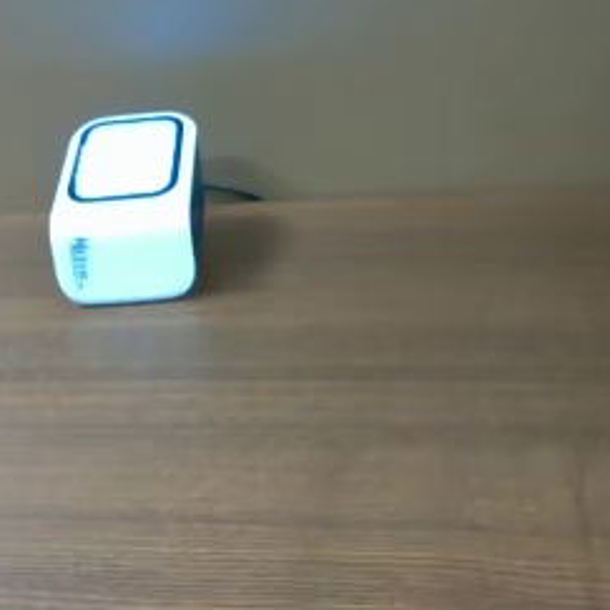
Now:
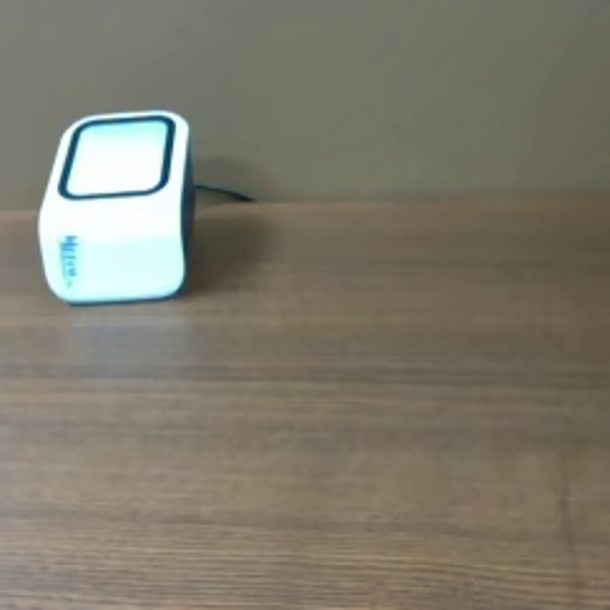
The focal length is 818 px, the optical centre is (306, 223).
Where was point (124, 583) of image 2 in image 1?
[140, 584]
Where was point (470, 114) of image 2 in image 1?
[478, 108]
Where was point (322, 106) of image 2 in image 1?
[329, 103]
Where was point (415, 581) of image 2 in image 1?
[431, 577]
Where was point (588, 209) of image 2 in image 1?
[599, 201]
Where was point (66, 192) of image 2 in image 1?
[75, 194]
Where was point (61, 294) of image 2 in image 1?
[73, 297]
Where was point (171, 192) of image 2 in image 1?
[181, 192]
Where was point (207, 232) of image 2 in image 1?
[217, 232]
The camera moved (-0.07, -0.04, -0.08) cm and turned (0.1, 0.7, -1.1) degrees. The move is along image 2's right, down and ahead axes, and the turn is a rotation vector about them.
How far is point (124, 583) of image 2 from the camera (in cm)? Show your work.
Same point in image 1: (140, 584)
Lens distortion: small
Corrected for the turn = (140, 584) rotated by (-0.1, -0.7, 1.1) degrees = (122, 583)
Shift in x = 122 − 124 = -2 px, too small to triangulate
Estimated depth ≈ 32.0 cm
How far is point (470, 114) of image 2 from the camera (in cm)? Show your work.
Same point in image 1: (478, 108)
Lens distortion: small
Corrected for the turn = (478, 108) rotated by (-0.1, -0.7, 1.1) degrees = (470, 113)
Shift in y = 113 − 114 = -1 px, too small to triangulate
Estimated depth ≈ 60.0 cm
